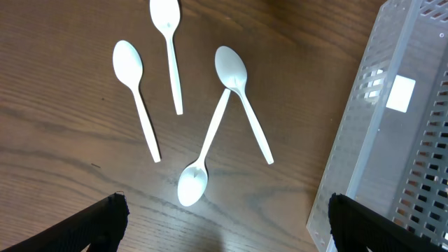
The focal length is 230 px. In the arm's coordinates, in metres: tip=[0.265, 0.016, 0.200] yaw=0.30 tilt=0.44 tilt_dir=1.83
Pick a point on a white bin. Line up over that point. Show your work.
White bin: at (386, 167)
Where the gripper would land: (221, 148)
Error right in the picture ≈ 0.224 m
Error up in the picture ≈ -0.024 m
Picture right, in the arm's axes = (cos(yaw), sin(yaw)) = (cos(0.30), sin(0.30)) = (0.955, 0.296)
Picture up, in the arm's axes = (-sin(yaw), cos(yaw)) = (-0.296, 0.955)
Move = error right × picture right + error up × picture up = 0.224 × (0.955, 0.296) + (-0.024) × (-0.296, 0.955) = (0.221, 0.043) m
Goal = tip + move = (0.265, 0.016) + (0.221, 0.043) = (0.486, 0.059) m
Length of the move = √(0.221² + 0.043²) = 0.225 m
Lined up already (within 0.02 m)? 0.225 ≥ 0.02, so no
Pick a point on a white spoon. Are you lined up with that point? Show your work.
White spoon: at (229, 65)
Where the gripper would land: (221, 148)
Error right in the picture ≈ 0.009 m
Error up in the picture ≈ 0.110 m
Picture right, in the arm's axes = (cos(yaw), sin(yaw)) = (cos(0.30), sin(0.30)) = (0.955, 0.296)
Picture up, in the arm's axes = (-sin(yaw), cos(yaw)) = (-0.296, 0.955)
Move = error right × picture right + error up × picture up = 0.009 × (0.955, 0.296) + 0.110 × (-0.296, 0.955) = (-0.024, 0.108) m
Goal = tip + move = (0.265, 0.016) + (-0.024, 0.108) = (0.241, 0.124) m
Length of the move = √((-0.024)² + 0.108²) = 0.111 m
Lined up (within 0.02 m)? 0.111 ≥ 0.02, so no
